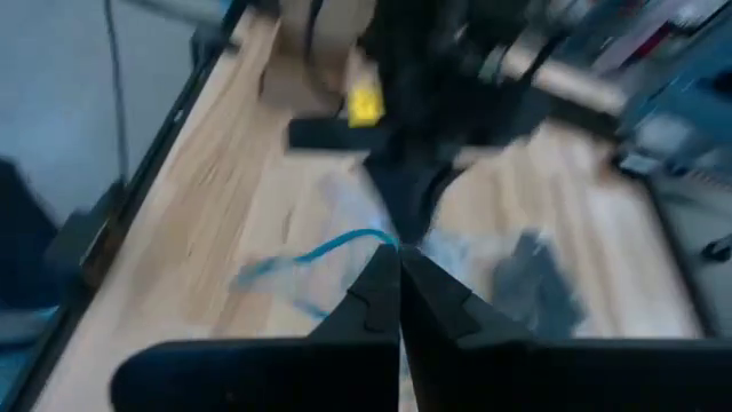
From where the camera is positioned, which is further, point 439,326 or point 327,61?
point 327,61

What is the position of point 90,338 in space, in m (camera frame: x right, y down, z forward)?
(-0.215, 0.104, 0.288)

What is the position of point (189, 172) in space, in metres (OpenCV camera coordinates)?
(-0.184, -0.034, 0.388)

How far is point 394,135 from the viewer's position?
0.668 ft

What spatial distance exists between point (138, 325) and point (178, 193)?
0.130 meters

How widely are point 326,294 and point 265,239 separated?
3.26 inches

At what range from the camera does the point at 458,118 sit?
226 mm

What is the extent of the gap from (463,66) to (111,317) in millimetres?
327

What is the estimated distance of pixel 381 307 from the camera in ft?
0.226

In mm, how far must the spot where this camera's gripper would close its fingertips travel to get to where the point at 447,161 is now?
155

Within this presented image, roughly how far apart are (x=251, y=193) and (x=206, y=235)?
0.065m

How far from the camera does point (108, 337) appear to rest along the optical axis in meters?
0.292

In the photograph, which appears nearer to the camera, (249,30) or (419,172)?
(419,172)

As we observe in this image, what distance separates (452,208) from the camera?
1.583 feet

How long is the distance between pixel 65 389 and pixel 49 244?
0.106 m

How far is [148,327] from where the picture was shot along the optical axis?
304 millimetres

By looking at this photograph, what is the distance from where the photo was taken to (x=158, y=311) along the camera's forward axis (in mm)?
313

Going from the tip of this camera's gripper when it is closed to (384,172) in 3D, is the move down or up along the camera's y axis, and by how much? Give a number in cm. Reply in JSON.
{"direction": "up", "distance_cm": 4.1}

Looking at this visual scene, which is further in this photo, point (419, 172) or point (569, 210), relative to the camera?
point (569, 210)

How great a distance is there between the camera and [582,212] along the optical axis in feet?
1.865

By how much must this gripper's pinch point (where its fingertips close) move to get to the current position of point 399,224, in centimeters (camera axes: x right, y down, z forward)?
(1.4, -0.5, 15.3)

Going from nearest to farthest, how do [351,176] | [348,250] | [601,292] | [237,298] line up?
[237,298] < [348,250] < [351,176] < [601,292]

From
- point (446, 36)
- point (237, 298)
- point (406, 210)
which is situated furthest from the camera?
point (237, 298)

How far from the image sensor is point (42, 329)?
0.282m

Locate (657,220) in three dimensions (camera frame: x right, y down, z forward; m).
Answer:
(0.488, 0.026, 0.617)

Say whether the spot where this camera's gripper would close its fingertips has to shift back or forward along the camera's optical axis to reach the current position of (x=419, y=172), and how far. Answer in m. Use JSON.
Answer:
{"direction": "forward", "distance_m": 0.127}

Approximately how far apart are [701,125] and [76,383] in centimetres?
172.8
